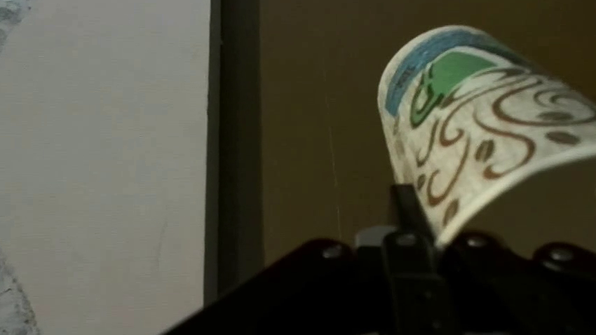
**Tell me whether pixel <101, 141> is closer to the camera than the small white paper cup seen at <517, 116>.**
nope

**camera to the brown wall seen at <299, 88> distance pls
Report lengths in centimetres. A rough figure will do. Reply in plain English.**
From the lens, the brown wall seen at <299, 88> is about 47 centimetres away.

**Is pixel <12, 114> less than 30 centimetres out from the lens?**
nope

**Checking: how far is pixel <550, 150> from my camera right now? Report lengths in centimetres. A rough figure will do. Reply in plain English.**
The z-distance from the camera to pixel <550, 150> is 12 centimetres.

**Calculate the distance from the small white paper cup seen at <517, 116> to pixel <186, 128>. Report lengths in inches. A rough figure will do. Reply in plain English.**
From the small white paper cup seen at <517, 116> to pixel <186, 128> it is 13 inches.

